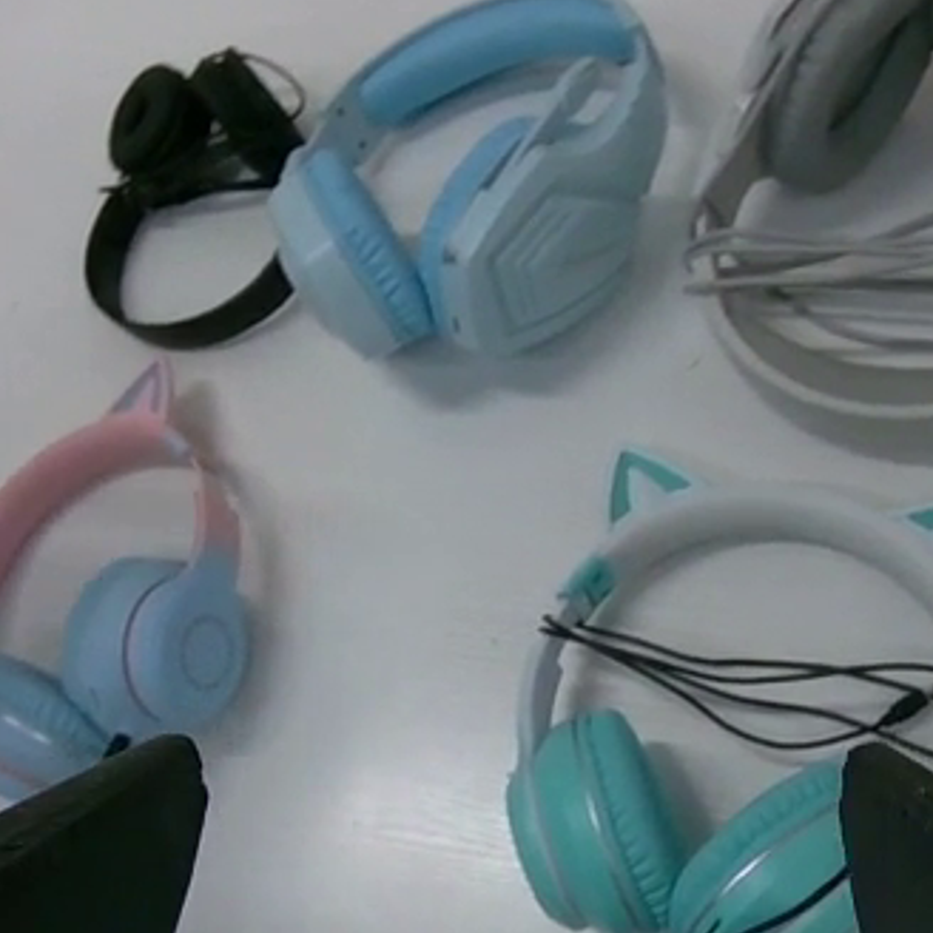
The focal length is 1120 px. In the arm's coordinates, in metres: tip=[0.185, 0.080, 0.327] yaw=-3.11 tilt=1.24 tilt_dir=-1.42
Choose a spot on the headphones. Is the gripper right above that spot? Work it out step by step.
Headphones: pixel (524, 248)
Going straight down, the gripper lands at: (784, 920)
Error right in the image ~ -0.093 m
Error up in the image ~ 0.285 m
Image right, in the arm's axes = (cos(yaw), sin(yaw)) = (cos(-3.11), sin(-3.11)) = (-1.000, -0.032)
Image up, in the arm's axes = (-sin(yaw), cos(yaw)) = (0.032, -1.000)
Move = error right * image right + error up * image up = -0.093 * (-1.000, -0.032) + 0.285 * (0.032, -1.000) = (0.102, -0.282) m
Target = tip + move = (0.185, 0.080) + (0.102, -0.282) = (0.287, -0.202) m
Distance to move = sqrt(0.102**2 + (-0.282)**2) = 0.300 m
Lined up (within 0.02 m)? 0.300 >= 0.02, so no
